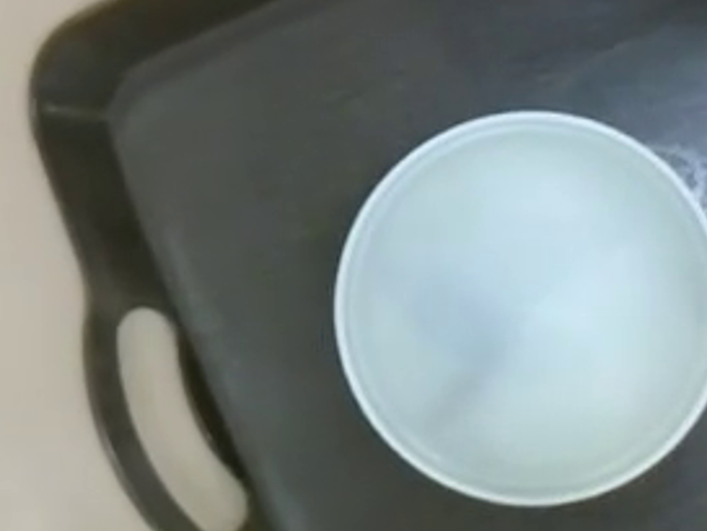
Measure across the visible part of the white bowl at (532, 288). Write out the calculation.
Physical size ≈ 12.4 cm
Edges: (532, 112), (532, 503)
Apparent size = 503 - 112 = 391 px
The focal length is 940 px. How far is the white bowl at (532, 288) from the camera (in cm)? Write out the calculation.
Depth = focal length * physical size / apparent size = 940 * 12.4 / 391 = 29.8 cm
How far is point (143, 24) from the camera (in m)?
0.309
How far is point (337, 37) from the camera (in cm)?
31.5
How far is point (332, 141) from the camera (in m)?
0.316
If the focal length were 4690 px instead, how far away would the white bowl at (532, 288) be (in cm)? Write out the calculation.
Depth = focal length * physical size / apparent size = 4690 * 12.4 / 391 = 148.7 cm
